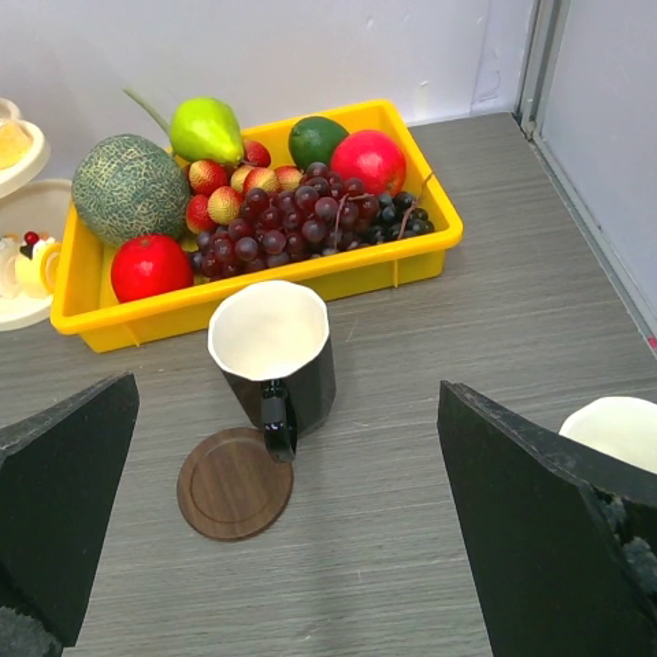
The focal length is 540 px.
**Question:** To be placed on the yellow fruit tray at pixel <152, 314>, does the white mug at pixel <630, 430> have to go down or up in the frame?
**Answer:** Up

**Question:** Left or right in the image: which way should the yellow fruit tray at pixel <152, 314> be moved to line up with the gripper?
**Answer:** Right

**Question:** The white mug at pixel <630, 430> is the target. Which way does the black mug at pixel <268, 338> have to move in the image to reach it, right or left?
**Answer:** Right

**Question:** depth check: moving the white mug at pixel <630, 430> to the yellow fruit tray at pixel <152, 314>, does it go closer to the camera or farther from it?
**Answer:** Farther

